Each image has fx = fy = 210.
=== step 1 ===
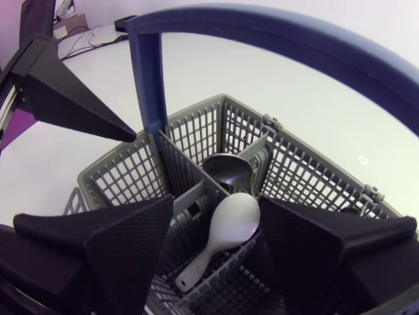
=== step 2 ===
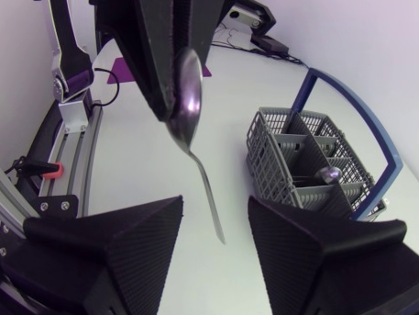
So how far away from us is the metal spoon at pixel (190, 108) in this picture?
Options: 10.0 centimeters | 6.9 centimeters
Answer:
6.9 centimeters
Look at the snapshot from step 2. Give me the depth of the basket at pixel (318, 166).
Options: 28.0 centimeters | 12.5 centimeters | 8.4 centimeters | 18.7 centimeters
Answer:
28.0 centimeters
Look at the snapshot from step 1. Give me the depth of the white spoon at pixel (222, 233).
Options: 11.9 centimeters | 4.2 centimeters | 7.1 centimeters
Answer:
11.9 centimeters
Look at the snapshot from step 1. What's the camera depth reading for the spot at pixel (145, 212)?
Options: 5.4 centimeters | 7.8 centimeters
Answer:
7.8 centimeters
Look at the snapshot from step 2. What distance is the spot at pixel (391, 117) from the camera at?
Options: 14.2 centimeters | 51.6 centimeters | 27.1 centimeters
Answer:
51.6 centimeters
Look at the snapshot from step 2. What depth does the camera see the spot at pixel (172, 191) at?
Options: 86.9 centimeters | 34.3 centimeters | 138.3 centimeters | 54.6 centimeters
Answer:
34.3 centimeters
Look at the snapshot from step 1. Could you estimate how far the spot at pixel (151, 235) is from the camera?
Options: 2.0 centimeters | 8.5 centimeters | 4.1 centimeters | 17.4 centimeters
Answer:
8.5 centimeters
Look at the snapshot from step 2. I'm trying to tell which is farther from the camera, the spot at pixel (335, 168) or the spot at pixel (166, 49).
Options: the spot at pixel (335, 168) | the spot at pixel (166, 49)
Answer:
the spot at pixel (335, 168)
